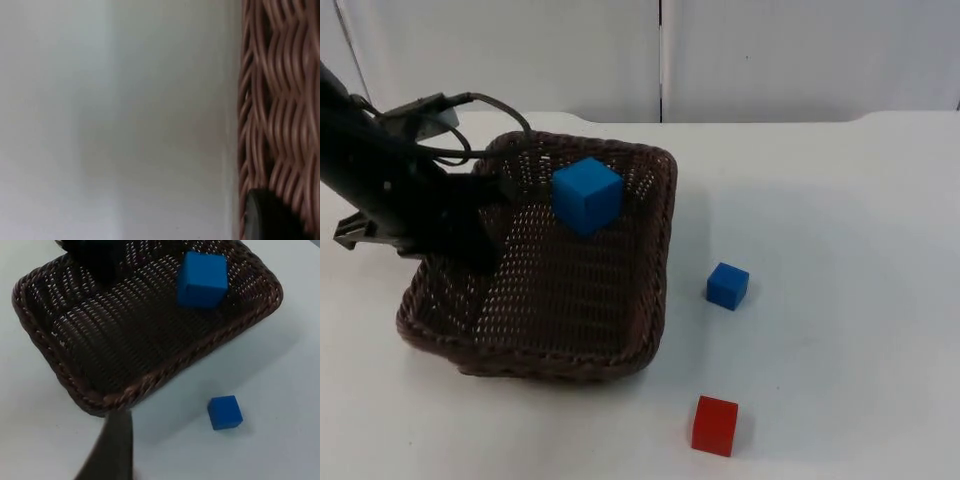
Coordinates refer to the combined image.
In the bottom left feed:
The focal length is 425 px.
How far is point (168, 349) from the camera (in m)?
0.541
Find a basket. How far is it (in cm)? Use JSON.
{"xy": [99, 402], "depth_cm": 43.8}
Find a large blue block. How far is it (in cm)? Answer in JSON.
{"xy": [202, 278], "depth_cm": 52.9}
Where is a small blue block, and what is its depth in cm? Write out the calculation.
Pixel: (224, 411)
Edges: (220, 396), (228, 428)
Apparent size = √((228 − 220)² + (428 − 396)²) = 33 px
Physical size ≈ 3.7 cm
Depth = focal length × physical size / apparent size = 425 × 3.7 / 33 = 47.7 cm
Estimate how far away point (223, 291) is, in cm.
52.8
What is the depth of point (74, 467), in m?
0.466
